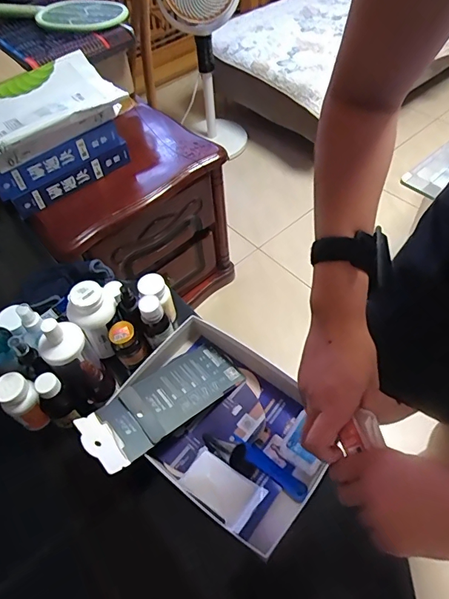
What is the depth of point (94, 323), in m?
0.648
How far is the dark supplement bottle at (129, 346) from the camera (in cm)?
66.7
